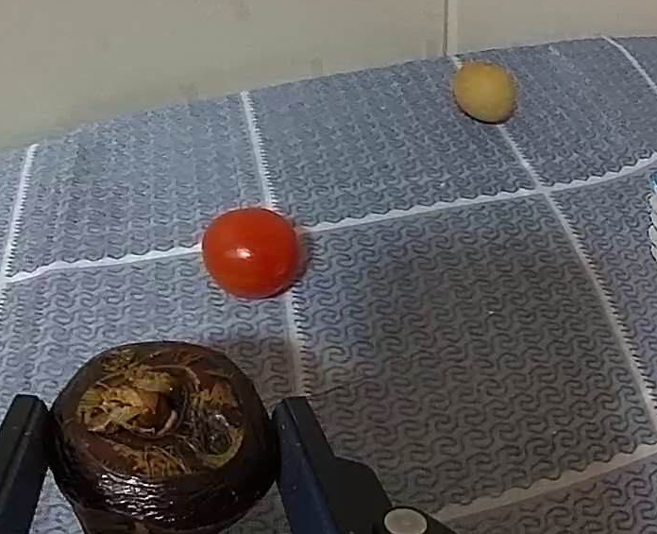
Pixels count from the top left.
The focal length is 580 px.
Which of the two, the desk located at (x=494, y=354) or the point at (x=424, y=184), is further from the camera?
the point at (x=424, y=184)
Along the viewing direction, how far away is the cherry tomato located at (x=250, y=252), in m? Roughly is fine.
0.17 m
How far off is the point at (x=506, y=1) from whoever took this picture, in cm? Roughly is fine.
27 cm
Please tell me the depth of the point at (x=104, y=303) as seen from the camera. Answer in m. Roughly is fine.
0.18 m
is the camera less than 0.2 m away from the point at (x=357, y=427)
yes
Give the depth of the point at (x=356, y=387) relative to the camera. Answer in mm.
162 mm
